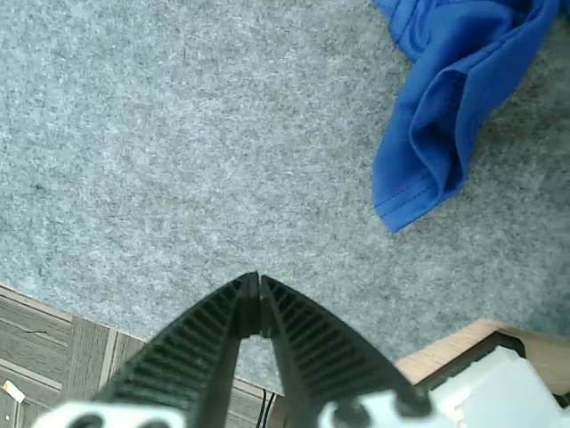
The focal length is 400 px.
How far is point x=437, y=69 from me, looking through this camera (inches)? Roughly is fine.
I'd estimate 7 in.

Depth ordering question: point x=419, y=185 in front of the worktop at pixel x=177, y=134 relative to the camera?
Yep.

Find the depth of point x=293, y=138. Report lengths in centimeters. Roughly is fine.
It's 21 cm away.

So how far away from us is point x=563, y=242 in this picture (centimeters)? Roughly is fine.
It's about 20 cm away.

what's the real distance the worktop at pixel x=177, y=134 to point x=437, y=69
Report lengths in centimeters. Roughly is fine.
Roughly 14 cm in a straight line.

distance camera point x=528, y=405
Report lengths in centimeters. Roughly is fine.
20 cm from the camera.

